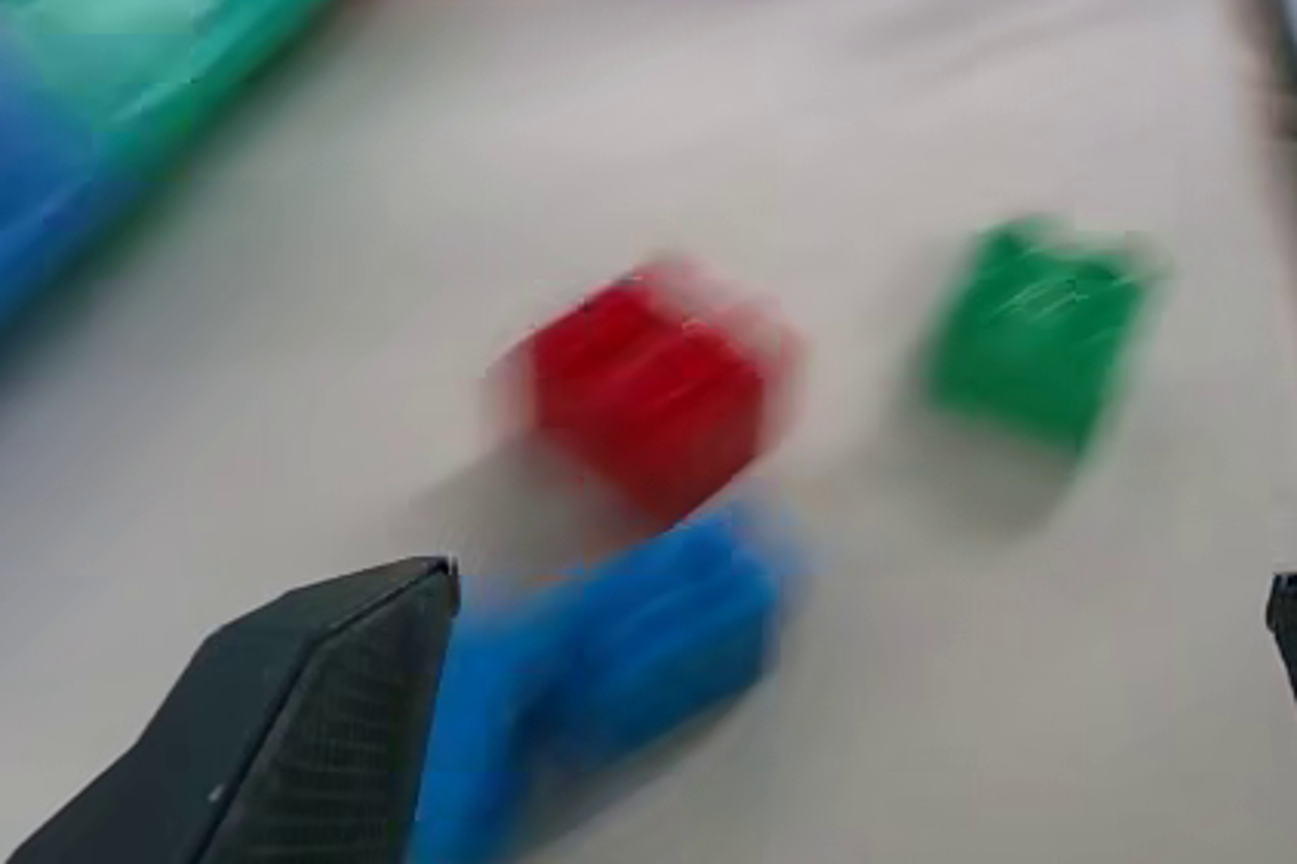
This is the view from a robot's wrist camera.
With the least rotation, the arm should get the green block at pixel <1031, 348> off the edge of the image. Should the camera yaw right or left? left
Rotate the picture 90 degrees clockwise. Does the blue block at pixel <674, 625> end up below or above the green block at pixel <1031, 348>? above
